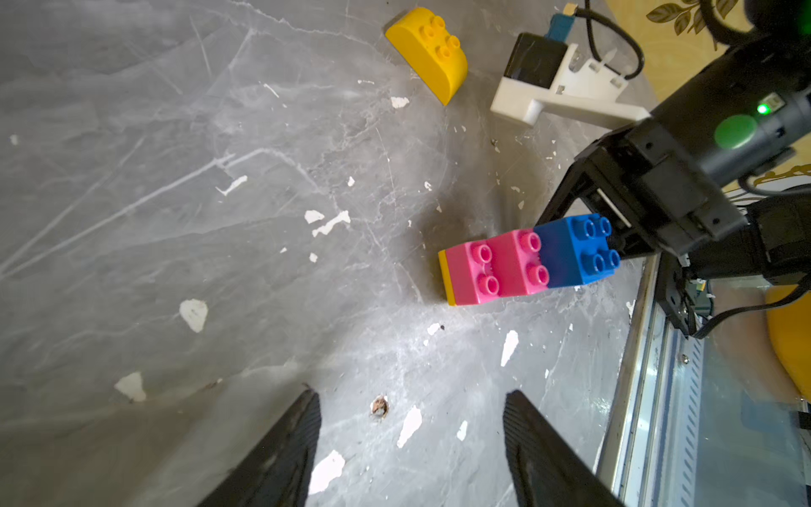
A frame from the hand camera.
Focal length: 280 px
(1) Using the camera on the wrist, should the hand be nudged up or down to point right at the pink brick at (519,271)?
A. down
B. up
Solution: B
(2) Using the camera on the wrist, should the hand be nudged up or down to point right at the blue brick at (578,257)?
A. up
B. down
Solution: A
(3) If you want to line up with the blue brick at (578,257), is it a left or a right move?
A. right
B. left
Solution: A
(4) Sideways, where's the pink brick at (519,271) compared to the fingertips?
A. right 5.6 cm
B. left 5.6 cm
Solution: A
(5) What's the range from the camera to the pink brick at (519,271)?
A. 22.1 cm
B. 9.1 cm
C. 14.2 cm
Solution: C
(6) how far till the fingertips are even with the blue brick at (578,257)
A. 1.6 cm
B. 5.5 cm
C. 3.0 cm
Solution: B
